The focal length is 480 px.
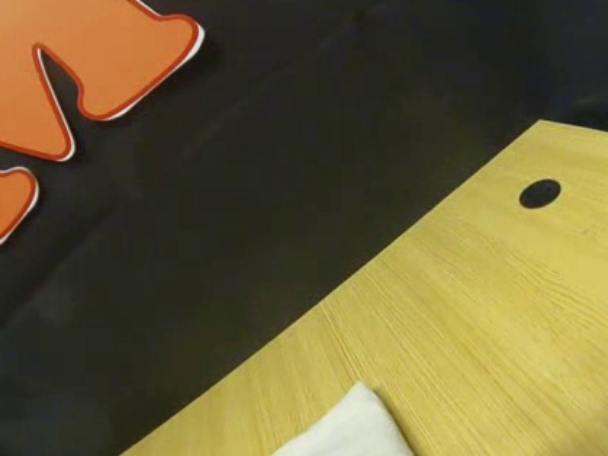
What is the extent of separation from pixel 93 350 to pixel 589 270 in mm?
623

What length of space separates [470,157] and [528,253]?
8.34 inches

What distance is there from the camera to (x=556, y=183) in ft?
1.585

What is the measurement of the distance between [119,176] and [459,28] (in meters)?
0.444

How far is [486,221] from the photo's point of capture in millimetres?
529

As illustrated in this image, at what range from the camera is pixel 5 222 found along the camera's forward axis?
488 mm

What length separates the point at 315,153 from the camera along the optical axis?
0.550m

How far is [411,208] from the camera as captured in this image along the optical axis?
618mm

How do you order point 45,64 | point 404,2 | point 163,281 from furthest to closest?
point 163,281 → point 404,2 → point 45,64

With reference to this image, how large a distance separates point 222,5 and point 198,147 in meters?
0.180

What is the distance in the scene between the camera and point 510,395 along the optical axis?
32.8cm

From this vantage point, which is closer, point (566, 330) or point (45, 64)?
point (566, 330)

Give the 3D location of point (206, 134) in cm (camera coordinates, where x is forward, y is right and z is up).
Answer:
(50.4, -10.2, 11.8)

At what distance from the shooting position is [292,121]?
1.717 feet

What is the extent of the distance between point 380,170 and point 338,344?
9.70 inches

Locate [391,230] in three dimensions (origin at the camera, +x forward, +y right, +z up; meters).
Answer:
(0.627, 0.115, 0.000)

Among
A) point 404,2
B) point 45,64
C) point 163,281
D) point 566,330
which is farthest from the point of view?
point 163,281

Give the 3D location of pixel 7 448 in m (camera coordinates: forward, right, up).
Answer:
(0.647, -0.537, -0.420)

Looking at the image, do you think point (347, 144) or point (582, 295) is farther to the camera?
point (347, 144)

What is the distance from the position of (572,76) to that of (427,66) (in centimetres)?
22.8

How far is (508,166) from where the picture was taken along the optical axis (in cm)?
58.0

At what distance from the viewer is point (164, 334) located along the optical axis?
0.620 metres

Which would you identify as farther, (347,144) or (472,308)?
(347,144)
